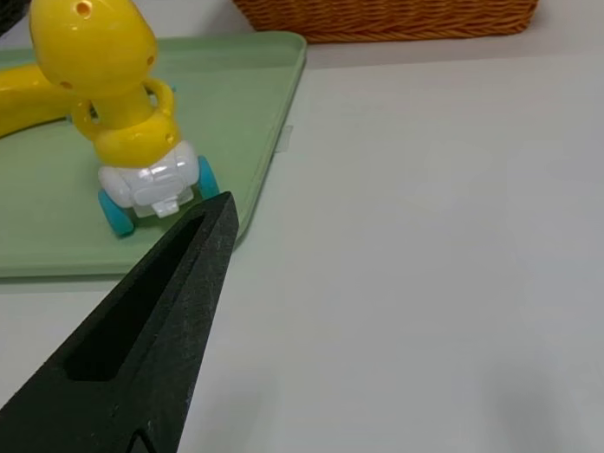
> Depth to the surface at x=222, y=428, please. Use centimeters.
21.6
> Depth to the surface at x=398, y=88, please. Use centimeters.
39.5
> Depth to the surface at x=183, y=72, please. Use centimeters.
46.1
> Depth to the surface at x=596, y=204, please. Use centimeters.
26.7
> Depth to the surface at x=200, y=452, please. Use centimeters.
20.9
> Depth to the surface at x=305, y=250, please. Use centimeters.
28.2
